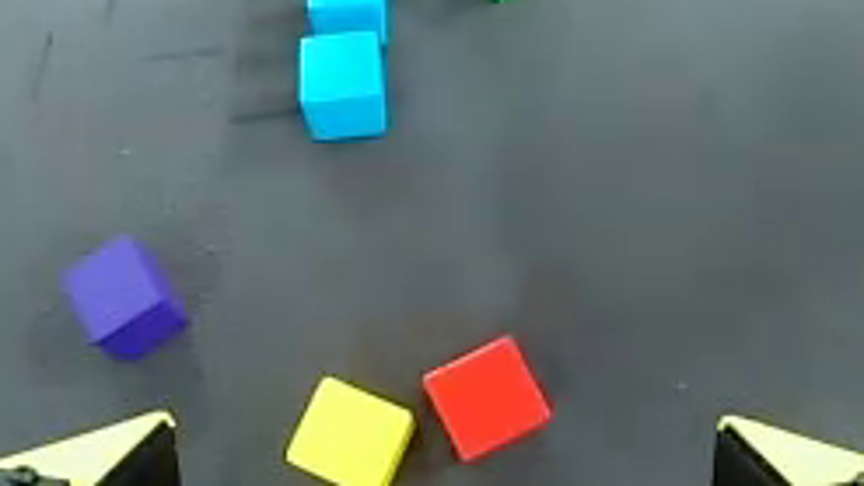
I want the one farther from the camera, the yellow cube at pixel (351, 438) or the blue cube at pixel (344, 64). The blue cube.
